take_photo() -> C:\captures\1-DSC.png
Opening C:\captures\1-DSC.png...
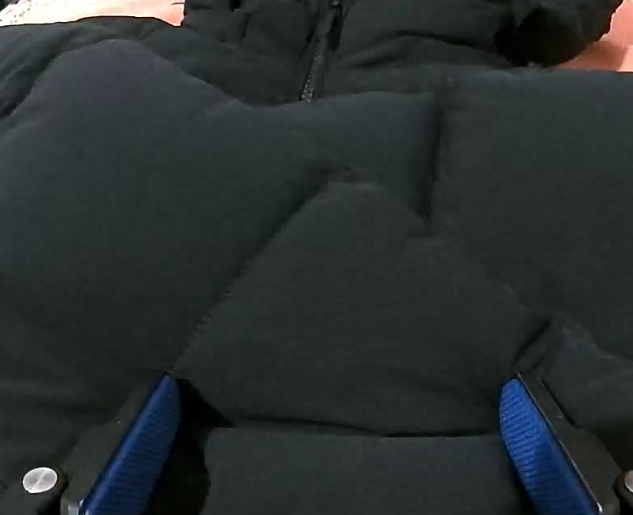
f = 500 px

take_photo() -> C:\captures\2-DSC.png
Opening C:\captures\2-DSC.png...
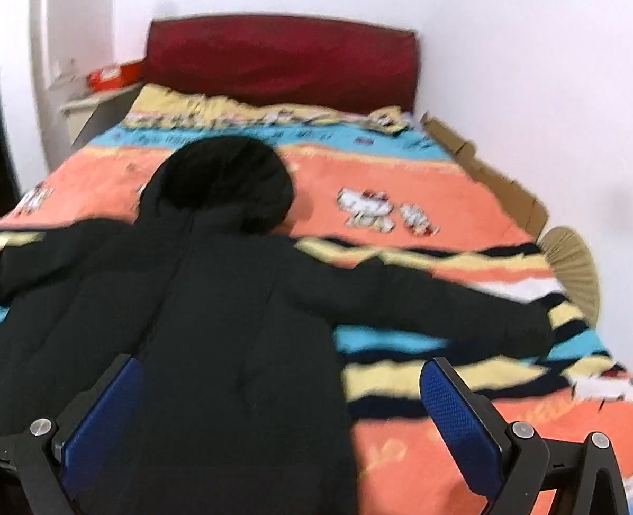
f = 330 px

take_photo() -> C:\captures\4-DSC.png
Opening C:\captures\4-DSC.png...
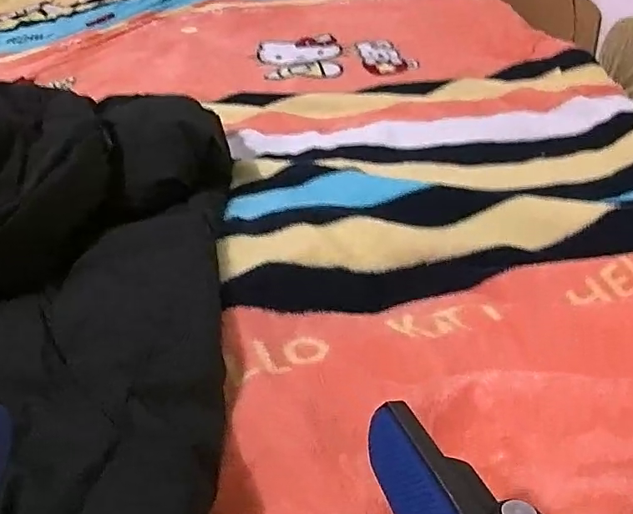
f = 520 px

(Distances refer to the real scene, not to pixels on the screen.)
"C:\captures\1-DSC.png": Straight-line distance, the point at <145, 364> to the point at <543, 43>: 0.271 meters.
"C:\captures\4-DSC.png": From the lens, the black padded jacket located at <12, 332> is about 0.234 meters away.
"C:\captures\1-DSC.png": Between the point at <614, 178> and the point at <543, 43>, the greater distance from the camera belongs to the point at <543, 43>.
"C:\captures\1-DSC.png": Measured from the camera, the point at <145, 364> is 0.122 meters away.
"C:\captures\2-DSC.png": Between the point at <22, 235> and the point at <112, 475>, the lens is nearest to the point at <112, 475>.
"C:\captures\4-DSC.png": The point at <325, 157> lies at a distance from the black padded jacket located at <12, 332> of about 0.337 meters.
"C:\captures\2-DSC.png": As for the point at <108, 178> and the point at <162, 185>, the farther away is the point at <108, 178>.
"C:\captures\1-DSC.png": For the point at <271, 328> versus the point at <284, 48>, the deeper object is the point at <284, 48>.
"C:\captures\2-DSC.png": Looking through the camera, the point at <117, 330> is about 0.344 meters away.
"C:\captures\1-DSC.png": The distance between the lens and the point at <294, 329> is 0.118 meters.
